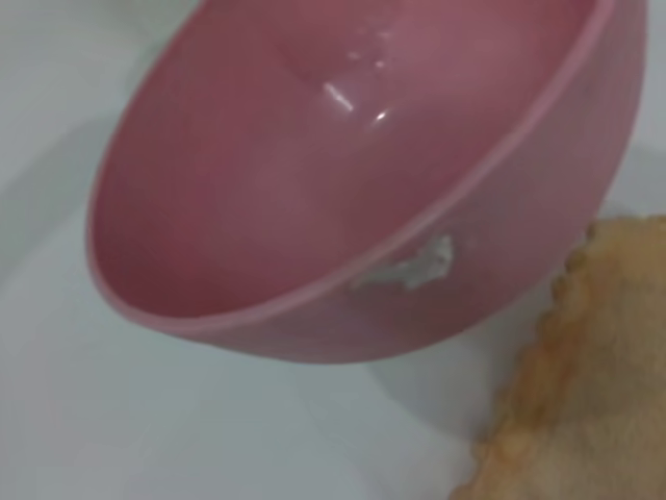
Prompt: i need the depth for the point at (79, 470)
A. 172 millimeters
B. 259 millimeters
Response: B

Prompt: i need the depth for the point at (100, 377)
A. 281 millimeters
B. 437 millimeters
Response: A

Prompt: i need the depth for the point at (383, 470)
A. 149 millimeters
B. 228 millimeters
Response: B

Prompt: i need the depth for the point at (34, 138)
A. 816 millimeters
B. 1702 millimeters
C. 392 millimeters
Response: C

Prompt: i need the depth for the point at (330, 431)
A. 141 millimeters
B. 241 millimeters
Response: B

